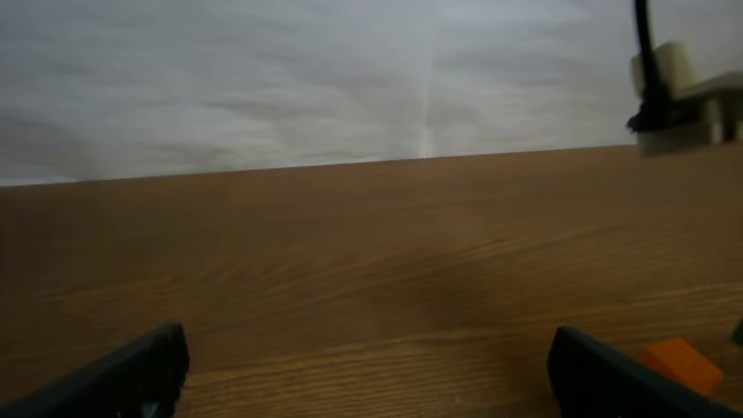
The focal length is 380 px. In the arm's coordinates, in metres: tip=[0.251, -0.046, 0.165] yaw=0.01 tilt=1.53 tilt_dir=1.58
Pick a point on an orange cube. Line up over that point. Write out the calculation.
Orange cube: pixel (677, 360)
Where the gripper would land: below the picture
Gap right in the picture ≈ 0.186 m
Gap up in the picture ≈ 0.088 m
Picture right, in the arm's axes = (cos(yaw), sin(yaw)) = (cos(0.01), sin(0.01)) = (1.000, 0.010)
Picture up, in the arm's axes = (-sin(yaw), cos(yaw)) = (-0.010, 1.000)
Move = gap right × picture right + gap up × picture up = 0.186 × (1.000, 0.010) + 0.088 × (-0.010, 1.000) = (0.185, 0.090) m
Goal = tip + move = (0.251, -0.046) + (0.185, 0.090) = (0.436, 0.044) m
Length of the move = √(0.185² + 0.090²) = 0.206 m
Already lined up (within 0.02 m)? 0.206 ≥ 0.02, so no
